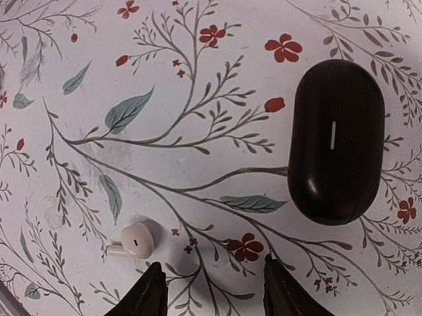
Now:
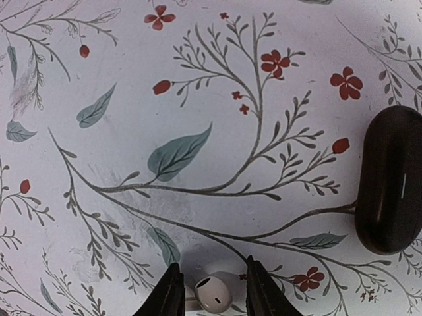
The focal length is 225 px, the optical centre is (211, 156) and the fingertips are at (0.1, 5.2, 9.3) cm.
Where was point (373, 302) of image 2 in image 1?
[333, 295]
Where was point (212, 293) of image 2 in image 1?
[133, 236]
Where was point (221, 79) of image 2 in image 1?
[165, 51]
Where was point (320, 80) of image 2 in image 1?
[254, 46]
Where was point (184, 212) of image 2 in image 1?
[127, 161]
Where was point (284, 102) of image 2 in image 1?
[216, 66]
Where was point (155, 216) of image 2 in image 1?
[105, 165]
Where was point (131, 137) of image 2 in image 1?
[96, 99]
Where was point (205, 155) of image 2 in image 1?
[146, 112]
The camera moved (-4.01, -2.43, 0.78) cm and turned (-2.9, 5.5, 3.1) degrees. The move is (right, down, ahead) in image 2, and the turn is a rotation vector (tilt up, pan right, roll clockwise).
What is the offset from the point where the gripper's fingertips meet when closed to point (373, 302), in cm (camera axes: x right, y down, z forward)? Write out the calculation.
Same point in image 1: (333, 295)
Lens distortion: too large to triangulate
Depth ≈ 9.1 cm
Right of the camera ≈ 9.8 cm
Down from the camera ≈ 8.8 cm
From the fingertips = (right, down, depth) − fingertips = (9.8, 8.8, 9.1) − (0.1, 5.2, 9.3) = (9.7, 3.6, -0.2) cm
Between the fingers? no
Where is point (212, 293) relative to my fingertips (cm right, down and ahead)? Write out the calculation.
Same point in image 1: (133, 236)
Lens distortion: noticeable, but triangulation still works here
With the camera's turn undone = (133, 236) rotated by (2.9, -5.5, -3.1) degrees = (114, 231)
Disparity in x = 114 − 212 = -98 px
Pixels from centre = 114 − 211 = -97 px
Depth = (focal length × move right − pixels from centre × move ahead) ÷ disparity = (225 × (-4.01) − (-97) × 0.78) ÷ (-98) = (-902.25 − (-75.66)) ÷ (-98) = -826.59 ÷ (-98) = 8.4 cm
Right of the camera ≈ 0.0 cm
Down from the camera ≈ 5.9 cm
From the fingertips = (right, down, depth) − fingertips = (0.0, 5.9, 8.4) − (0.1, 5.2, 9.3) = (-0.1, 0.7, -0.9) cm
Between the fingers? yes
